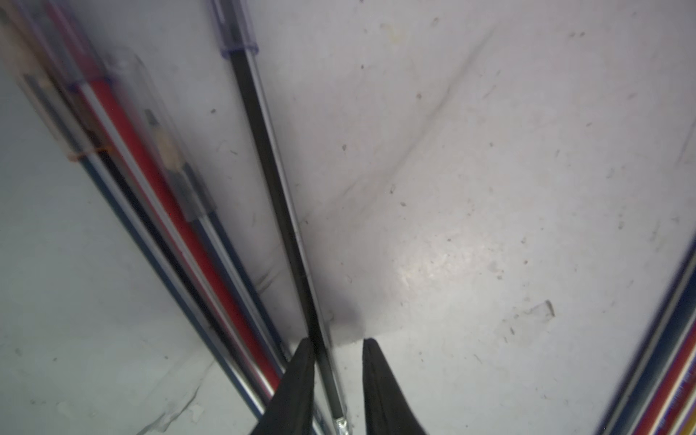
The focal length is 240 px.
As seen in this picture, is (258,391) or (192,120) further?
(258,391)

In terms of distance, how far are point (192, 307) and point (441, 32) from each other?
4.83 inches

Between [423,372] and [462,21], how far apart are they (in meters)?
0.125

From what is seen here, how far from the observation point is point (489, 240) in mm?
93

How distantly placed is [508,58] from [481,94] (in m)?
0.012

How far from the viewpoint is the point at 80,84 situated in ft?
0.224

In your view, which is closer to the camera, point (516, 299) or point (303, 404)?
point (303, 404)

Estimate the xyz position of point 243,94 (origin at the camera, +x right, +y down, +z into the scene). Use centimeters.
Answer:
(-3.0, -3.4, 7.4)

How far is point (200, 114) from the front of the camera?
76 millimetres

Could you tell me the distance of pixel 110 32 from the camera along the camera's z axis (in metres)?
0.069

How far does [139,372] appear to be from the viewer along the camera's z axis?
0.103 meters

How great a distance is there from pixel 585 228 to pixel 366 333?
3.69 inches

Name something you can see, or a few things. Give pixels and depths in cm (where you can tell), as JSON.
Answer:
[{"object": "clear purple protective cover", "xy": [235, 30]}, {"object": "black pencil", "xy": [271, 169], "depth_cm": 8.0}]

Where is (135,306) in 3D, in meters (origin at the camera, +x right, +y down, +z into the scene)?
(-0.080, 0.033, 0.094)

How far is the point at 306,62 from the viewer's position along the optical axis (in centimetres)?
7.4

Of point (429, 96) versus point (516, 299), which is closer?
point (429, 96)

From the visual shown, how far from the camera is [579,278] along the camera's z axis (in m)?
0.100

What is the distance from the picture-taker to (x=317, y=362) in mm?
101
